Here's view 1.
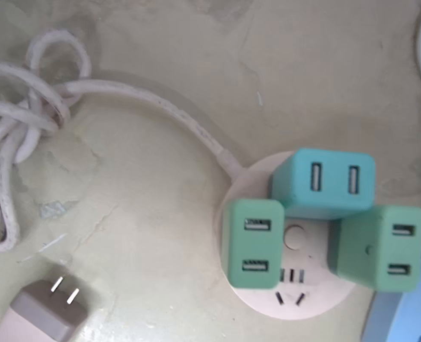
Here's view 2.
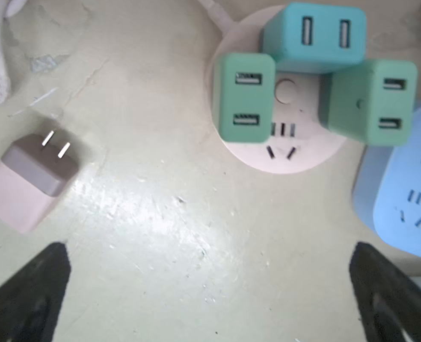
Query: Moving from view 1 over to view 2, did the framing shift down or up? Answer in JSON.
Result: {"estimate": "down"}
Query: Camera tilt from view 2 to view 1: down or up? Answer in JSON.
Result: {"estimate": "up"}
